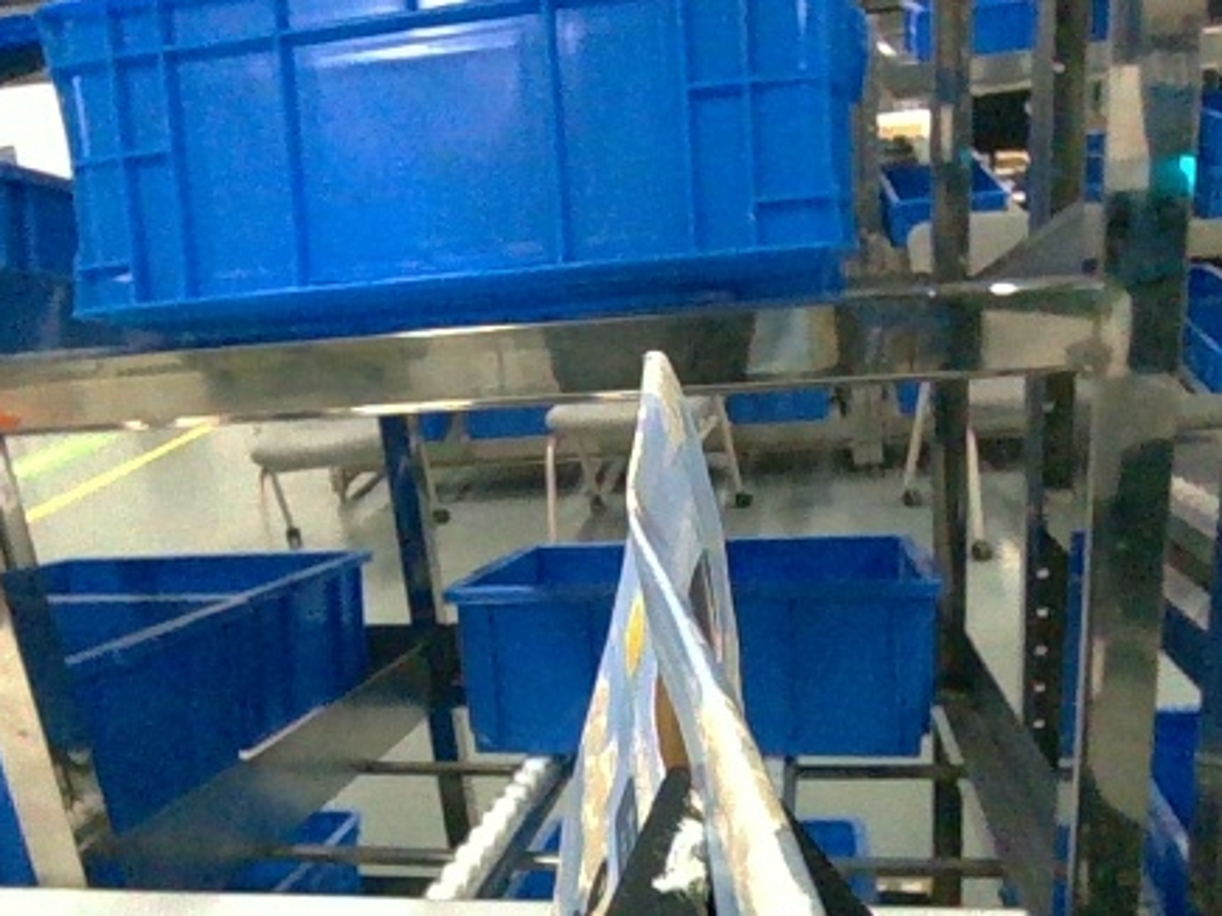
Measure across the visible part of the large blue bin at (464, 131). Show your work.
True size ≈ 40.4 cm
Edges: (75, 178), (862, 84)
Apparent size = √((862 - 75)² + (178 - 84)²) = 793 px
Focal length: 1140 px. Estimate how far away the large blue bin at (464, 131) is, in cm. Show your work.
Depth = focal length · true size / apparent size = 1140 · 40.4 / 793 = 58.1 cm
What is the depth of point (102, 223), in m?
0.59
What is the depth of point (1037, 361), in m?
0.53
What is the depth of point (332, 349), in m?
0.57
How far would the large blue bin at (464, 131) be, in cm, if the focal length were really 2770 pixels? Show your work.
Depth = focal length · true size / apparent size = 2770 · 40.4 / 793 = 141.1 cm
